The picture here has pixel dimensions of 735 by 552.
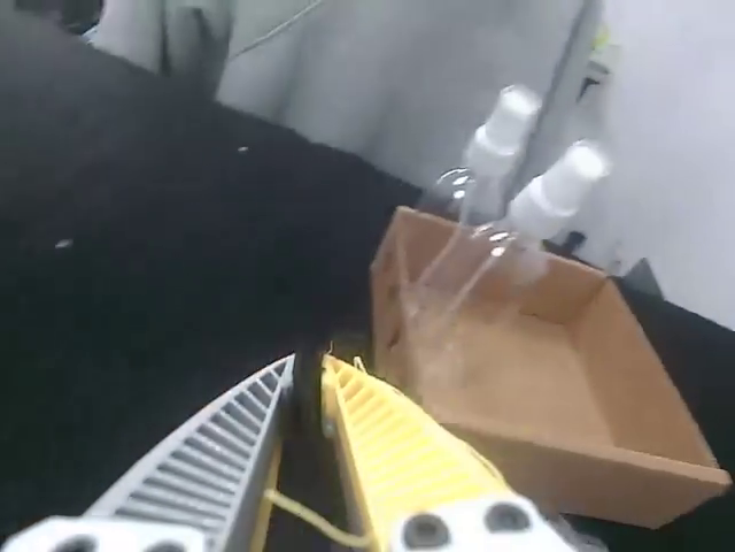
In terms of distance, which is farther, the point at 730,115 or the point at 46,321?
the point at 730,115

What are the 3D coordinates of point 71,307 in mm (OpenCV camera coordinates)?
(-130, 16, 241)

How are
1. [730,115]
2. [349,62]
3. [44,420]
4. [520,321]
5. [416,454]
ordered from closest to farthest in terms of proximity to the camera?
[416,454], [44,420], [520,321], [349,62], [730,115]

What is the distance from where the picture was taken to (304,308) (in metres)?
0.29

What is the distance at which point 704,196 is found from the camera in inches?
49.49

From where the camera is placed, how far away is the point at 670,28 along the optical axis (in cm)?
150.6

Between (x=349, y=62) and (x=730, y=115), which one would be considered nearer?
(x=349, y=62)

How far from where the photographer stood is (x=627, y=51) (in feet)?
5.49

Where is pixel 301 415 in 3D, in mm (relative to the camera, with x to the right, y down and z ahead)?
(-13, 34, 123)

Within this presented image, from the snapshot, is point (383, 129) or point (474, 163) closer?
point (474, 163)

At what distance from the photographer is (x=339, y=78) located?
2.036 feet

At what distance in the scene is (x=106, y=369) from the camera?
0.23 meters

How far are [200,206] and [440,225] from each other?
148 millimetres

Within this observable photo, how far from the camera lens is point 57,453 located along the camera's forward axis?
0.639 feet

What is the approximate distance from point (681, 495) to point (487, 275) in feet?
0.45

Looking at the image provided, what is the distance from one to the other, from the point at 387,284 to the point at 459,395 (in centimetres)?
7.3

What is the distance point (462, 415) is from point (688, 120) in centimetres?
149.0

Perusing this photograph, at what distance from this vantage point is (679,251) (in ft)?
4.25

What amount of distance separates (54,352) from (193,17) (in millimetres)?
510

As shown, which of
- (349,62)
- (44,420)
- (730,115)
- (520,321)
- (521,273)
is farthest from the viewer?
(730,115)

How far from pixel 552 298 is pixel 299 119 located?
413 millimetres

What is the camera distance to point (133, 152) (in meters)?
0.34

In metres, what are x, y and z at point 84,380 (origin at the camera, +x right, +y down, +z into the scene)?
(-0.113, 0.045, 0.219)
